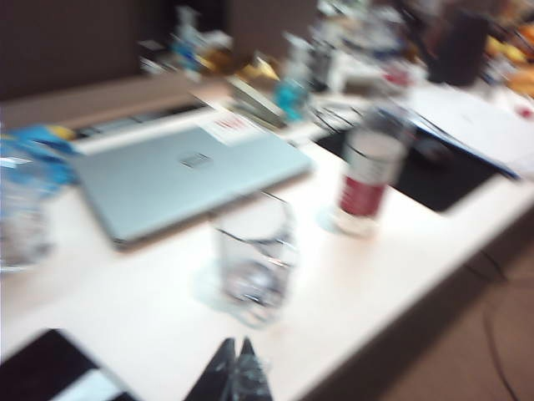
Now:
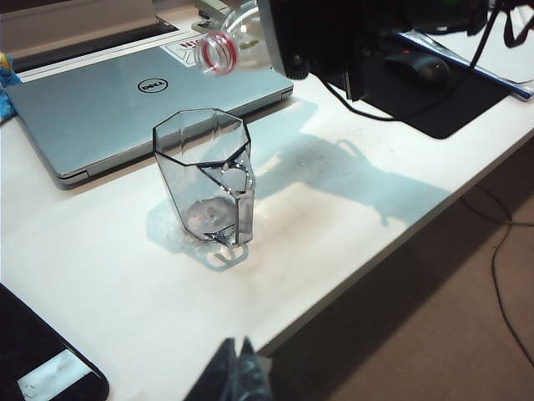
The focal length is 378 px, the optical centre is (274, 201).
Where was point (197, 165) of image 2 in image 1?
[252, 241]
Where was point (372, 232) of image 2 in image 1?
[388, 298]
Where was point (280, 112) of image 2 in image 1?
[301, 184]
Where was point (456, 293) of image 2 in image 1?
[457, 351]
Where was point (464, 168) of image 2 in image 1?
[463, 241]
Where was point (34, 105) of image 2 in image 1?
[92, 175]
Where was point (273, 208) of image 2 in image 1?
[301, 273]
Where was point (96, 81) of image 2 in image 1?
[143, 154]
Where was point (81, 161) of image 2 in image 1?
[137, 228]
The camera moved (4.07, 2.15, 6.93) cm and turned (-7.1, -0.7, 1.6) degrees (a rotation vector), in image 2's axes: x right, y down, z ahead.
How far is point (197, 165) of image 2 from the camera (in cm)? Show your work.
In image 1: (252, 241)
Lens distortion: small
Without the rotation = (252, 241) rotated by (7.1, 0.7, -1.6) degrees = (257, 195)
Disparity in x = 257 − 197 = 60 px
Pixels from centre = 257 − 274 = -17 px
Depth = (focal length × move right − pixels from centre × move ahead) ÷ disparity = (378 × 4.07 − (-17) × 6.93) ÷ 60 = (1538.46 − (-117.81)) ÷ 60 = 1656.27 ÷ 60 = 27.6 cm
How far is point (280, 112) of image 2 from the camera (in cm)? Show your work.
In image 1: (301, 184)
Lens distortion: small
Without the rotation = (301, 184) rotated by (7.1, 0.7, -1.6) degrees = (305, 136)
Disparity in x = 305 − 280 = 25 px
Pixels from centre = 305 − 274 = 31 px
Depth = (focal length × move right − pixels from centre × move ahead) ÷ disparity = (378 × 4.07 − 31 × 6.93) ÷ 25 = (1538.46 − 214.83) ÷ 25 = 1323.63 ÷ 25 = 52.9 cm
